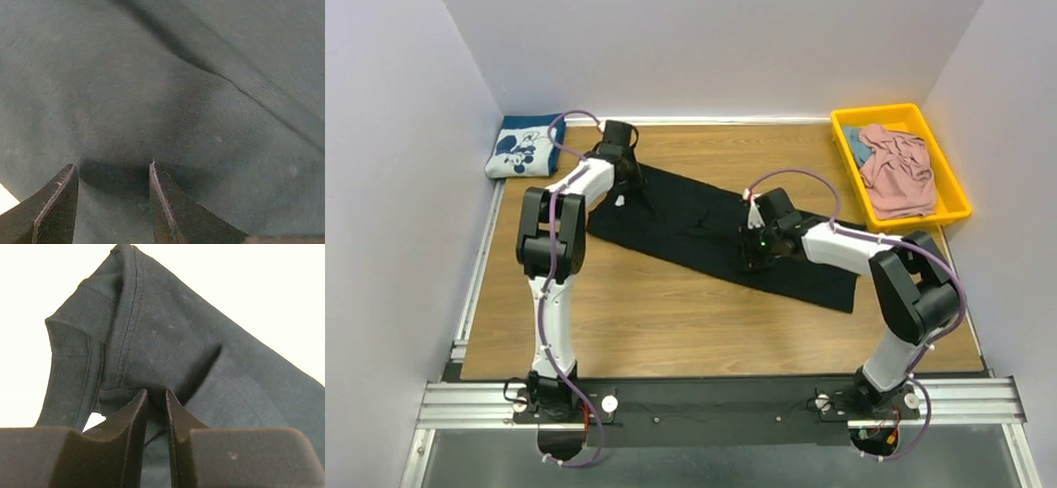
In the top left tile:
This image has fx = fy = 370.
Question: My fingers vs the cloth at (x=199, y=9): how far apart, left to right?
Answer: 3.2cm right

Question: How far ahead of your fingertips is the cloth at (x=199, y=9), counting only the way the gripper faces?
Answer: about 3.2cm

